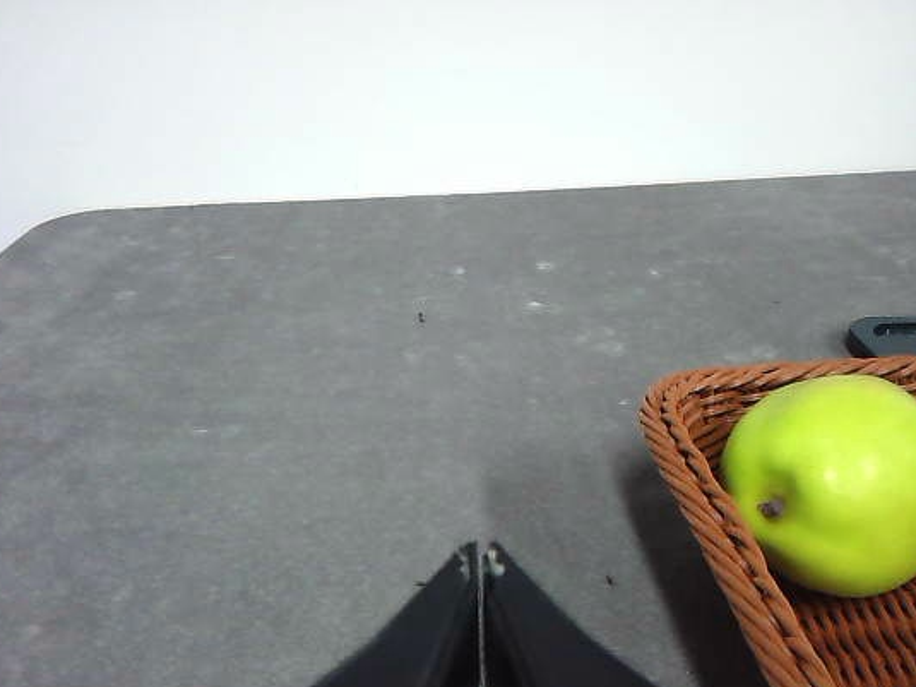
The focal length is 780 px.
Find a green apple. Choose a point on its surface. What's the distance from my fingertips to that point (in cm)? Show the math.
Where the fingertips would meet: pixel (479, 569), depth ≈ 13.3 cm
Green apple: pixel (838, 463), depth ≈ 23.6 cm
Forward = object depth - fingertip depth = 23.6 - 13.3 = 10.3 cm
Right of the fingertips ≈ 10.8 cm
Down from the fingertips ≈ -1.1 cm
Total distance = sqrt(forward^2 + right^2 + down^2) = sqrt(10.3^2 + 10.8^2 + (-1.1)^2) = 15.0 cm
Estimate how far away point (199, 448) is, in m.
0.382
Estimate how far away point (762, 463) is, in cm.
24.8
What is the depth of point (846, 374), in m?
0.278
